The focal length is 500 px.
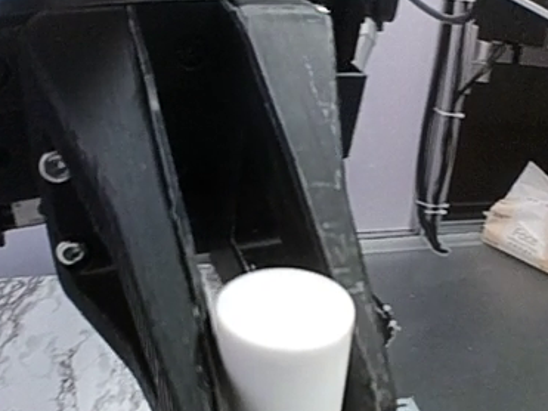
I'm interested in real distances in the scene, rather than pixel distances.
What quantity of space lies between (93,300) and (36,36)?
0.174 ft

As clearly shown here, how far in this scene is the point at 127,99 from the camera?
7.2 cm

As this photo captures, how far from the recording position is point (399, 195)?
0.744 m

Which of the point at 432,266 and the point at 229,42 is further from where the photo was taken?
the point at 432,266

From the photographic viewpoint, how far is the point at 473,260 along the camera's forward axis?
69.1 cm

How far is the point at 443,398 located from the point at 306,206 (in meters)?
0.451

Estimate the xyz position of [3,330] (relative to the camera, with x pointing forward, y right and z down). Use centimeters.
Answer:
(51.5, -31.9, 14.1)

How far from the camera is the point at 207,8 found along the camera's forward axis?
9.0cm

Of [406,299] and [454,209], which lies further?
[454,209]

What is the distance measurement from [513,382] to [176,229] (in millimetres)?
513

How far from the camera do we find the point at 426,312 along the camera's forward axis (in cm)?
57.8

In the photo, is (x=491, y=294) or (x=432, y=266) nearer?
(x=491, y=294)

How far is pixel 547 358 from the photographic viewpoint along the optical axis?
0.497m

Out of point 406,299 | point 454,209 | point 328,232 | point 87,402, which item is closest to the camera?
point 328,232

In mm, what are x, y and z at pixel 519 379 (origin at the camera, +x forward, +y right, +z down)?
(470, 265, 182)

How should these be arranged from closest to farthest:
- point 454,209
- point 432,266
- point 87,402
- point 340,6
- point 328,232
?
point 328,232
point 340,6
point 87,402
point 432,266
point 454,209

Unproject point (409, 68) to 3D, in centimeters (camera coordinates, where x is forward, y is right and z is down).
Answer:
(66.6, 18.9, -19.3)

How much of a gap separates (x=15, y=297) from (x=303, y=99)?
2.000 ft

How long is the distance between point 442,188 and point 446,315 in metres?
0.221

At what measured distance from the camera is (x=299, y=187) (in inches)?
2.84

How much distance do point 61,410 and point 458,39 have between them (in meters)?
0.653

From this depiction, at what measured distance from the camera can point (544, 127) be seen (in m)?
1.196

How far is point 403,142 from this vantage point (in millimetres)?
710
